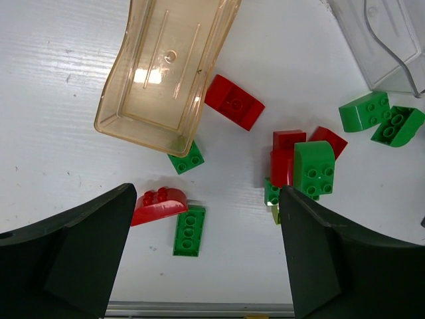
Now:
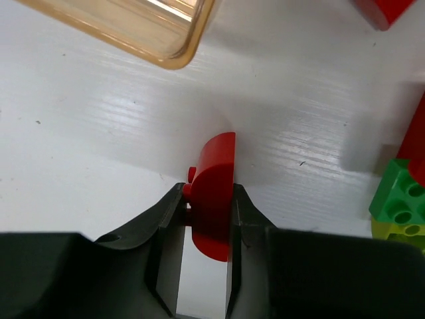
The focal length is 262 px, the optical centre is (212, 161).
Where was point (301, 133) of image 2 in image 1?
[229, 173]
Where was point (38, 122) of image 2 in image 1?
[100, 186]
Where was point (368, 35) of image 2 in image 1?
[245, 132]
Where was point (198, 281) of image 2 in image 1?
[190, 272]
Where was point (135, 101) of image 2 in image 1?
[152, 169]
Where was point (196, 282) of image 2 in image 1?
[189, 273]
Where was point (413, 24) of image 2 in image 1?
[259, 127]
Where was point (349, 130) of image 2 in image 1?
[249, 169]
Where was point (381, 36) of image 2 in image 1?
[250, 132]
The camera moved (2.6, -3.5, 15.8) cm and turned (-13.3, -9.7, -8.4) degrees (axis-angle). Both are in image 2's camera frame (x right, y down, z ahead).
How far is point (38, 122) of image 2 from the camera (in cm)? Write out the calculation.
Match in image 1: (100, 186)
Lens distortion: small
Corrected for the turn = (100, 186) rotated by (13.3, 9.7, 8.4) degrees = (151, 112)
Disparity in x = 151 - 38 = 113 px
Pixels from centre = 151 - 212 = -61 px
Depth = (focal length · move right - pixels from centre · move ahead) / disparity = (262 · 2.6 - (-61) · 15.8) / 113 = (681.2 - (-963.8)) / 113 = 1645 / 113 = 14.6 cm
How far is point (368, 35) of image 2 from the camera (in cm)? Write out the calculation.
Match in image 1: (245, 132)
Lens distortion: small
Corrected for the turn = (245, 132) rotated by (13.3, 9.7, 8.4) degrees = (304, 74)
Disparity in x = 304 - 368 = -64 px
Pixels from centre = 304 - 212 = 92 px
Depth = (focal length · move right - pixels from centre · move ahead) / disparity = (262 · 2.6 - 92 · 15.8) / (-64) = (681.2 - 1453.6) / (-64) = -772.4 / (-64) = 12.1 cm
